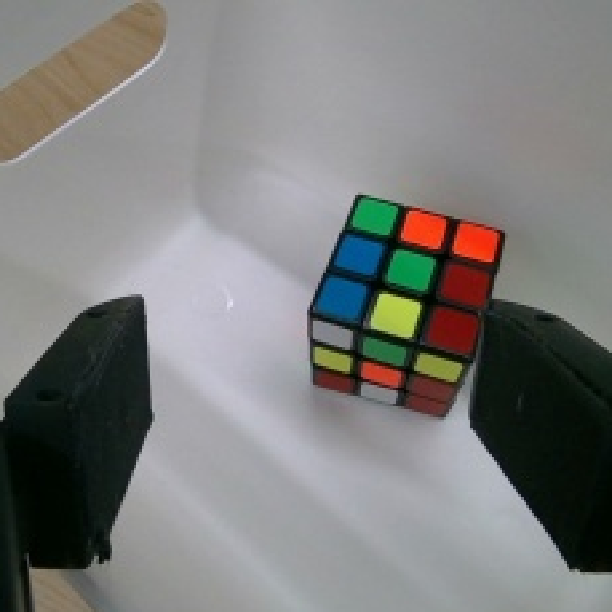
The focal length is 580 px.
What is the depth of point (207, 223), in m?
0.284
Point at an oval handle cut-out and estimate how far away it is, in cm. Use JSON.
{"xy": [46, 100], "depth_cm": 33.6}
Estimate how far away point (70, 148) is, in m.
0.212
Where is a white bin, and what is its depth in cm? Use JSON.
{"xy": [607, 126], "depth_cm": 17.2}
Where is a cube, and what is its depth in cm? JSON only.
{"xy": [404, 292], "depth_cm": 19.5}
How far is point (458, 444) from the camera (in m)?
0.229
